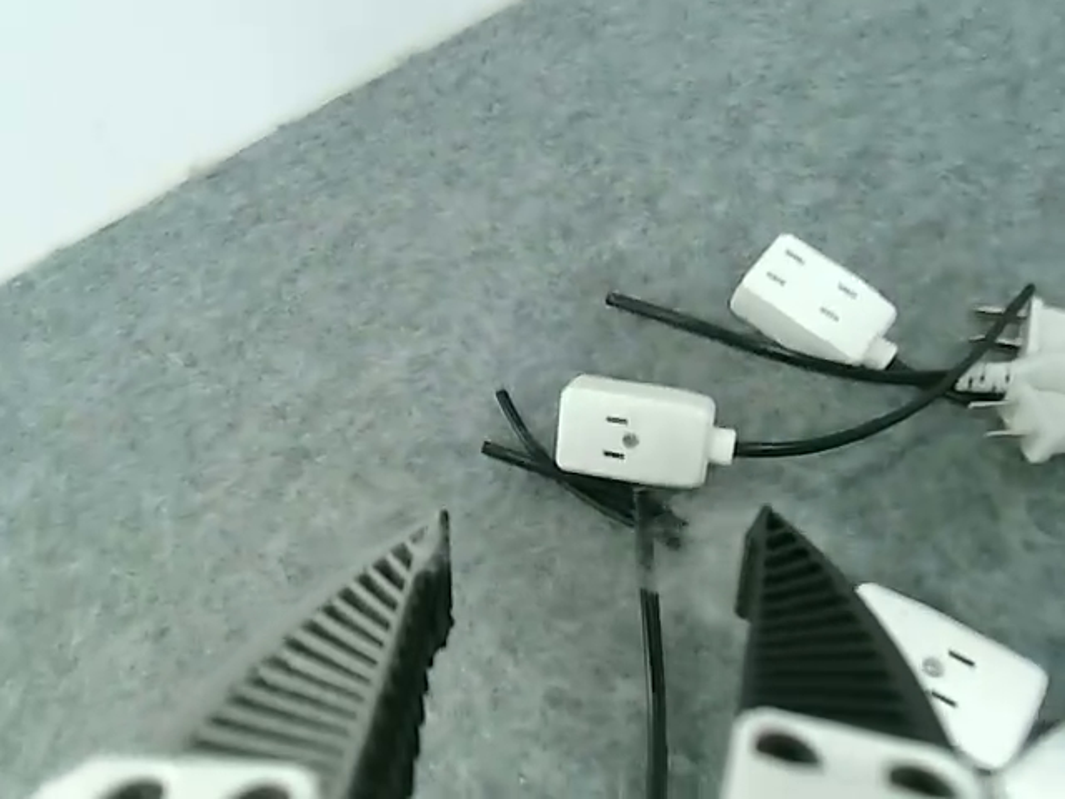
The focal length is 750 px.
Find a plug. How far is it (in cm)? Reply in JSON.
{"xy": [796, 295], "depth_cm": 25.9}
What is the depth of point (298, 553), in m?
0.265
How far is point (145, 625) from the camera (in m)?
0.261
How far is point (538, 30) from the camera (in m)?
0.383
